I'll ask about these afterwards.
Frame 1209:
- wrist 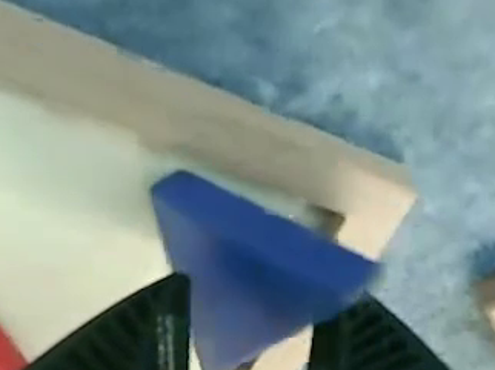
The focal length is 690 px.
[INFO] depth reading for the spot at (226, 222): 110 mm
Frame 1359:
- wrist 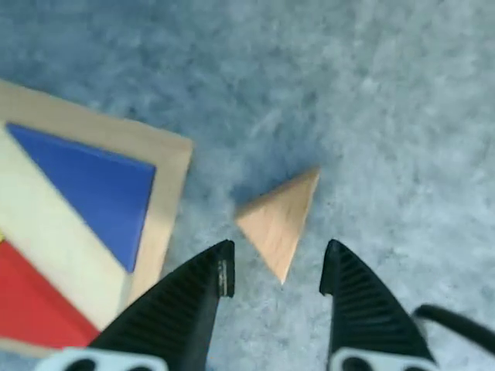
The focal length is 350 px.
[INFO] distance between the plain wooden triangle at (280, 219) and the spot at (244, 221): 13 mm
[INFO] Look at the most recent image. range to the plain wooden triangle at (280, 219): 121 mm
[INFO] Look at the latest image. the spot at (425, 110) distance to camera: 112 mm
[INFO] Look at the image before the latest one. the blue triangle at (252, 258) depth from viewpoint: 105 mm
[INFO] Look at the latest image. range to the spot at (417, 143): 117 mm
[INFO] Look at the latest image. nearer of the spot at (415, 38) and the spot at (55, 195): the spot at (415, 38)
